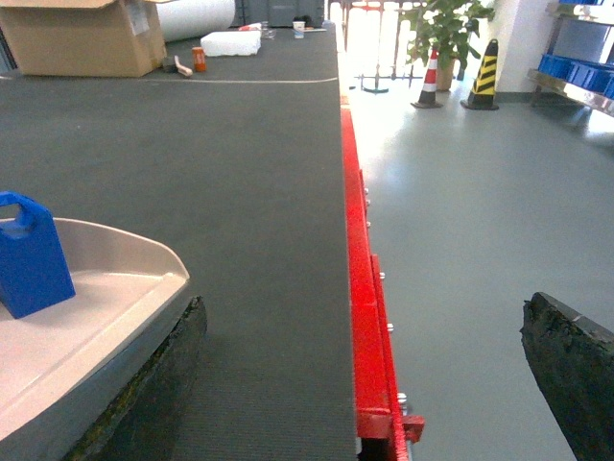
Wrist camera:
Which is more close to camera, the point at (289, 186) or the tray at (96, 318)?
the tray at (96, 318)
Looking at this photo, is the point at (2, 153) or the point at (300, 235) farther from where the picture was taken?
The farther one is the point at (2, 153).
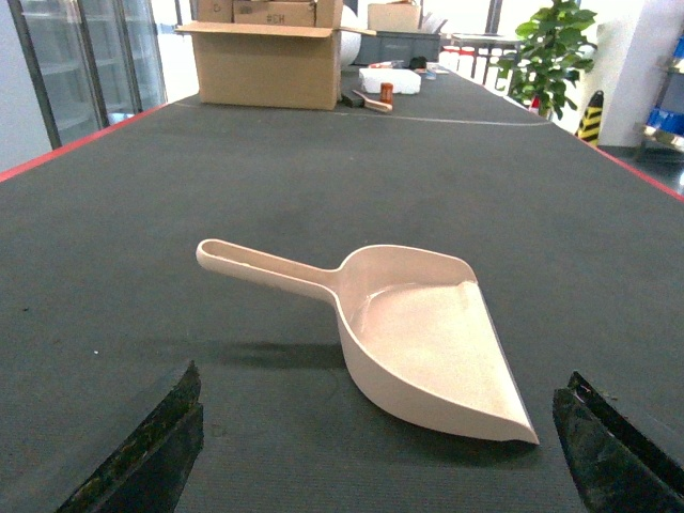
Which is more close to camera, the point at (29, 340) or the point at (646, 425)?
the point at (646, 425)
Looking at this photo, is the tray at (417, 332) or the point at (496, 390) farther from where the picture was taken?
The farther one is the tray at (417, 332).
